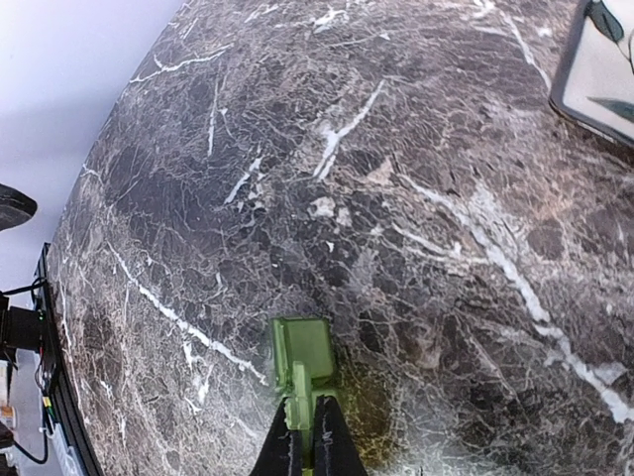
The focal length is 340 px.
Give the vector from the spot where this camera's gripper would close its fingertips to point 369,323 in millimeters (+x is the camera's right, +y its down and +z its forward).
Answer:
(28, -14, 54)

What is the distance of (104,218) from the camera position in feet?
1.152

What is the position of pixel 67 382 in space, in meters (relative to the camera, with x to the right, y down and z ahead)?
(-0.298, 0.178, 0.324)

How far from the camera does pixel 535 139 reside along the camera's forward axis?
0.407ft

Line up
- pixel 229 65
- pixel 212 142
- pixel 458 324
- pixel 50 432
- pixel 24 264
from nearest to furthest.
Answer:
pixel 458 324
pixel 212 142
pixel 229 65
pixel 50 432
pixel 24 264

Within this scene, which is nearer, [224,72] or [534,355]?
[534,355]

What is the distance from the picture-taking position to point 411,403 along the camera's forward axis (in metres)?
0.126

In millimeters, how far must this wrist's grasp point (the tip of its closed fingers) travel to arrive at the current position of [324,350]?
40

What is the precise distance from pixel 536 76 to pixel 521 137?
1.49 inches

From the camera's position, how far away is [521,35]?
136 mm

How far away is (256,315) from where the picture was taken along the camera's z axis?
0.184m

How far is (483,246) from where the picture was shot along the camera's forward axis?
5.02 inches

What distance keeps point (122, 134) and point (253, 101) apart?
264mm

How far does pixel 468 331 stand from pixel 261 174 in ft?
0.500

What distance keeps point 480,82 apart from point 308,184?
0.110m

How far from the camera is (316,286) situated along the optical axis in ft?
0.551

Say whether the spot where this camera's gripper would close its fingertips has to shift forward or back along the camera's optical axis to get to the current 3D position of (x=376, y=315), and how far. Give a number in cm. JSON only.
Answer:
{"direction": "forward", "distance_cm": 5.3}

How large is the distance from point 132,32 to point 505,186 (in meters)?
0.602

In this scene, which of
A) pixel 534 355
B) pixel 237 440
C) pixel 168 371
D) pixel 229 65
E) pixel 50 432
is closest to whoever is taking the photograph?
pixel 534 355

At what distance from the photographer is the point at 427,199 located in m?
0.148

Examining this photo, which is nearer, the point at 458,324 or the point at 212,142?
the point at 458,324

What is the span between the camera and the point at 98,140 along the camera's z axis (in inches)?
18.42

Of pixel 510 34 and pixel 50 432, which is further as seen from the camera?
pixel 50 432

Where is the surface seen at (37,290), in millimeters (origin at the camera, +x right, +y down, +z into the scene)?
(-467, 88, 454)

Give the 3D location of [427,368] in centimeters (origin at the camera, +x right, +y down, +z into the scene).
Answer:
(4.9, 5.3, 12.7)

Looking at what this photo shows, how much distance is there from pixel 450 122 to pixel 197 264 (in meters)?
0.180

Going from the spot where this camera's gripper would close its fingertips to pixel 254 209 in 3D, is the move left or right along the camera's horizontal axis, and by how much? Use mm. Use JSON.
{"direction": "left", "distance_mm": 33}
